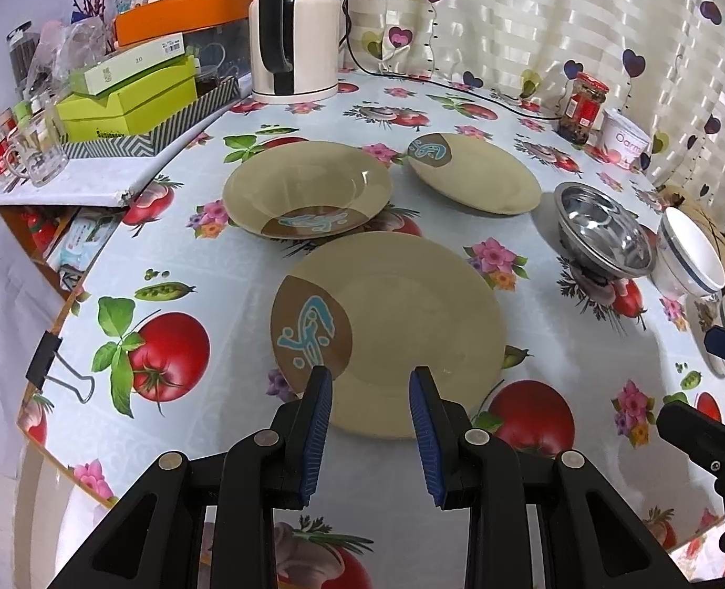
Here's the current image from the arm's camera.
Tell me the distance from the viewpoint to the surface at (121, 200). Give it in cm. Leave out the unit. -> 29.2
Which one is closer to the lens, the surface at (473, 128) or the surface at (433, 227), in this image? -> surface at (433, 227)
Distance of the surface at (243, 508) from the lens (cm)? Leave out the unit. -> 5.2
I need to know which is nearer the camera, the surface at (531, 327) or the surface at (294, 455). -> surface at (294, 455)
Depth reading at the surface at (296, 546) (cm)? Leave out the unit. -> 12.8
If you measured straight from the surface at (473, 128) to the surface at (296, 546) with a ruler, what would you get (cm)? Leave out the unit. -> 50.4
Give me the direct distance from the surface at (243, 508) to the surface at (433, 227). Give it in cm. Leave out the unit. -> 25.4
